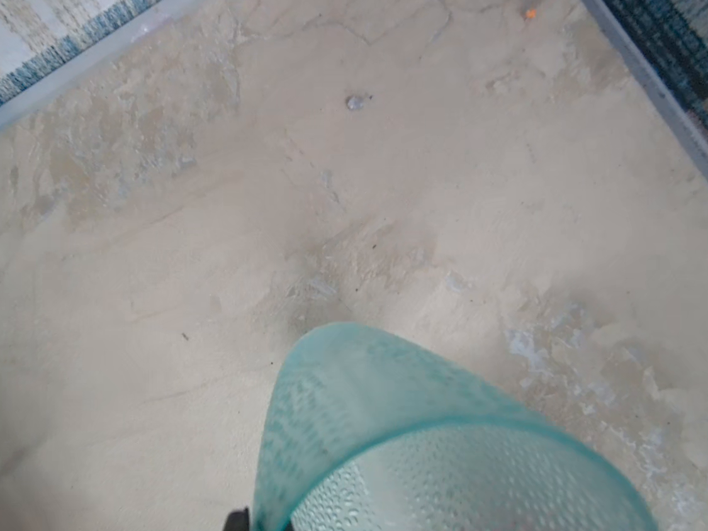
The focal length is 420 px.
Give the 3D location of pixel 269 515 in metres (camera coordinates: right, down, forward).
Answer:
(-0.016, 0.044, 0.075)

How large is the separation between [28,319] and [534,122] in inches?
11.85

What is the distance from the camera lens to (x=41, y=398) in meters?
0.203

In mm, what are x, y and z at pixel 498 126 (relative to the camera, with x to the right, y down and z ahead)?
(73, -69, 261)

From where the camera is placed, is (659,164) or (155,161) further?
(659,164)

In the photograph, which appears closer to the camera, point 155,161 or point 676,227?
point 155,161

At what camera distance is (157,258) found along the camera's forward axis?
0.224 meters

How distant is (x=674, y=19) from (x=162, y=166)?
308mm

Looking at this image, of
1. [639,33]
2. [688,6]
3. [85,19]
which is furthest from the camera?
[639,33]

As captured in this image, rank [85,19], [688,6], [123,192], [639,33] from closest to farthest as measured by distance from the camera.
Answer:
[123,192]
[85,19]
[688,6]
[639,33]

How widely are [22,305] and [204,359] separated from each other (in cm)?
11.3

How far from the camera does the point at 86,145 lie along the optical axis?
230 mm

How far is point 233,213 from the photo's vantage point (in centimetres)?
23.4

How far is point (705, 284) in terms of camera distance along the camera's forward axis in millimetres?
259

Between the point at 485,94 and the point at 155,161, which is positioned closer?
the point at 155,161

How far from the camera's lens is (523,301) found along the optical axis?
246mm

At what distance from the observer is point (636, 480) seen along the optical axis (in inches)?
9.38

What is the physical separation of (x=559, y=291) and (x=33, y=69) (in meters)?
0.339

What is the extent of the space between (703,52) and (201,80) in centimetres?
28.8

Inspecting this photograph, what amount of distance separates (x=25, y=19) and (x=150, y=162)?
0.109 metres

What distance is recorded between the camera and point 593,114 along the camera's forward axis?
26.8cm

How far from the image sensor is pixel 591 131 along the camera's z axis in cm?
26.6

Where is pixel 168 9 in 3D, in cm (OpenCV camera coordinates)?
(-11.7, -14.9, 25.7)
